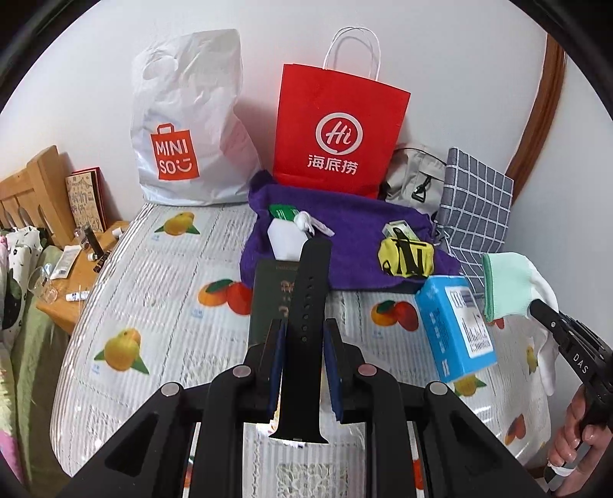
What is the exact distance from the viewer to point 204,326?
10.86 inches

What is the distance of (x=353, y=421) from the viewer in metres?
0.06

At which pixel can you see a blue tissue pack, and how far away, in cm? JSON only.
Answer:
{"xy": [456, 330], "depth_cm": 25.9}

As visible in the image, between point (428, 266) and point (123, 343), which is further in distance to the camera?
point (428, 266)

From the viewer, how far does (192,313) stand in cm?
28.3

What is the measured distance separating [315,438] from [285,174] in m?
0.45

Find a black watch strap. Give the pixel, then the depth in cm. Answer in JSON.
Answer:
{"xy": [308, 291], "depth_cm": 13.3}

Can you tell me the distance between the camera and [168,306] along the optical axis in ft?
0.92

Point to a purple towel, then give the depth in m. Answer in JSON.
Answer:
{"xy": [345, 245], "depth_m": 0.403}

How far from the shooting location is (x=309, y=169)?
1.425 ft

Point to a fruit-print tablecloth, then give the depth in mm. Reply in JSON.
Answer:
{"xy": [153, 299], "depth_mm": 283}

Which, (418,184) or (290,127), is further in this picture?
(418,184)

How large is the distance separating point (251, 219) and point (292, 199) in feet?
0.30

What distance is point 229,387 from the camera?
0.07 metres

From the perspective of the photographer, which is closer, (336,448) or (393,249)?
(336,448)

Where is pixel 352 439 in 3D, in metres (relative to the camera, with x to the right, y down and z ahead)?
(0.057, 0.197, 0.210)

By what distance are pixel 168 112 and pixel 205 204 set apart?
196 mm

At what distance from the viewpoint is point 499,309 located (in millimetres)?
171

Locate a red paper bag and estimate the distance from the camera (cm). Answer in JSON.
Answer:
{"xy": [337, 126], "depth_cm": 36.2}

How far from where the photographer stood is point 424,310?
0.33 m

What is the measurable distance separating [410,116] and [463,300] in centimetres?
43.3

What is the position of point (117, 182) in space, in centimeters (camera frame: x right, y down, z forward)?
(-55.9, -25.3, 51.1)

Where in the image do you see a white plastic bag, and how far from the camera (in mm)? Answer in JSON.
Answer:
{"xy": [184, 126], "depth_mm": 269}
